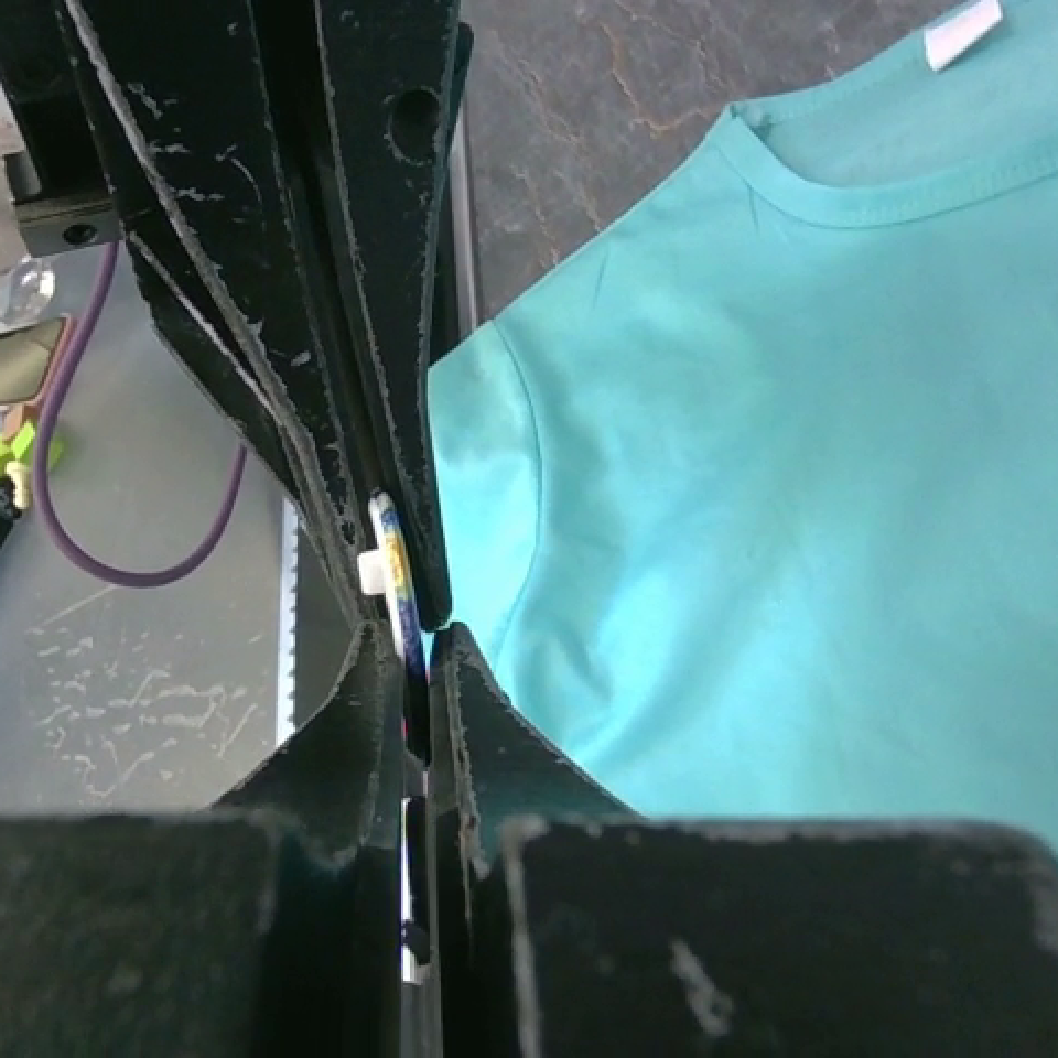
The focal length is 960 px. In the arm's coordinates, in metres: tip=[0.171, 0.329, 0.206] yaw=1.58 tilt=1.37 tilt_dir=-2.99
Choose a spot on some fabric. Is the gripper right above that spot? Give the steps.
Fabric: at (909, 435)
Spot straight below the gripper: (807, 804)
Gap right in the image ≈ 0.052 m
Gap up in the image ≈ 0.114 m
Image right, in the arm's axes = (cos(yaw), sin(yaw)) = (cos(1.58), sin(1.58)) = (-0.009, 1.000)
Image up, in the arm's axes = (-sin(yaw), cos(yaw)) = (-1.000, -0.009)
Move = gap right × image right + gap up × image up = 0.052 × (-0.009, 1.000) + 0.114 × (-1.000, -0.009) = (-0.114, 0.051) m
Goal = tip + move = (0.171, 0.329) + (-0.114, 0.051) = (0.057, 0.380) m
Distance to move = √((-0.114)² + 0.051²) = 0.125 m
Lined up (within 0.02 m)? 0.125 ≥ 0.02, so no
